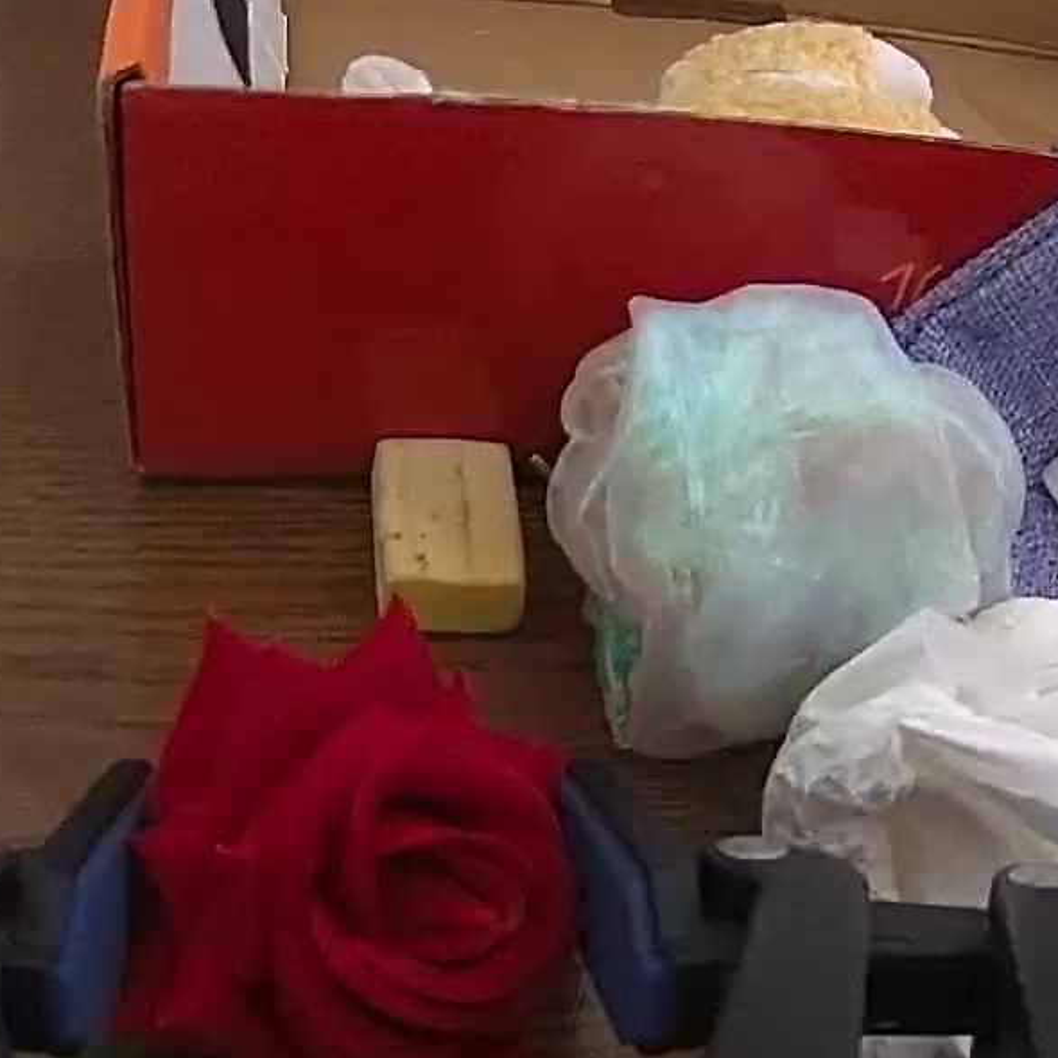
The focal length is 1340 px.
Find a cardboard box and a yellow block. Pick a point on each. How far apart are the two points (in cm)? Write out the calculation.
Cardboard box: at (330, 273), depth ≈ 19.2 cm
Yellow block: at (449, 540), depth ≈ 19.8 cm
Gap in the image plane ≈ 4.2 cm
Depth gap = 19.8 - 19.2 = 0.6 cm
Total distance = √(gap in the image plane² + depth gap²) = √(4.2² + 0.6²) = 4.2 cm
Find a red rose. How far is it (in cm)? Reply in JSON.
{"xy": [350, 856], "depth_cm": 12.5}
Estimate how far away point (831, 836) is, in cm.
14.1
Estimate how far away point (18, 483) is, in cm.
21.9
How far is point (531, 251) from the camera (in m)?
0.19
